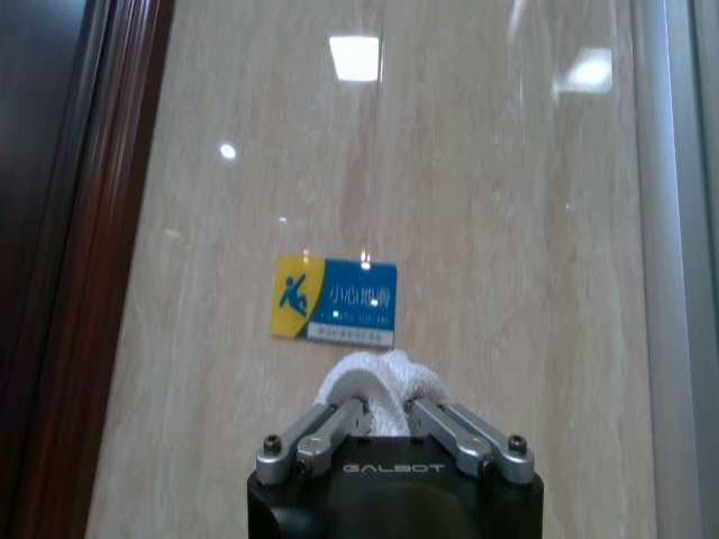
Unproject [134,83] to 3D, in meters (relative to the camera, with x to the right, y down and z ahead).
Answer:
(-0.251, -0.157, 0.393)

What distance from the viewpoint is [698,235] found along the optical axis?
30.4cm

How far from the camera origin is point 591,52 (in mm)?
376

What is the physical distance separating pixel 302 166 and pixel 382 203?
0.090m

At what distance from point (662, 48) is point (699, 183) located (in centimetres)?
11.5

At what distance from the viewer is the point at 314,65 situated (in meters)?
0.399

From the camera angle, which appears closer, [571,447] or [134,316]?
[571,447]

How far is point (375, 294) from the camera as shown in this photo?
355mm

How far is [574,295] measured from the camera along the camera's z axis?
1.118 feet

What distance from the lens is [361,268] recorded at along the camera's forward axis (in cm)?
36.1

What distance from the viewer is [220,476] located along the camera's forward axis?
1.123ft

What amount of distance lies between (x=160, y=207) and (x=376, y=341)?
0.257 m

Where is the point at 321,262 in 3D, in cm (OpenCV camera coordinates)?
(-4.2, -1.0, 36.5)

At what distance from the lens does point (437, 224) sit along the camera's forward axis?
1.191 feet

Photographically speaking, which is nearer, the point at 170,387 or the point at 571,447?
the point at 571,447

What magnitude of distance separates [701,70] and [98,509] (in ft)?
2.109

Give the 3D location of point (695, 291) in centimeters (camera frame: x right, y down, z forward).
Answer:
(27.6, 1.0, 30.0)

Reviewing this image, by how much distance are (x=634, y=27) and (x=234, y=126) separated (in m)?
0.428

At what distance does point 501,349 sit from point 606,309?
10.0 cm

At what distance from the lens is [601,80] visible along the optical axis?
0.371 metres
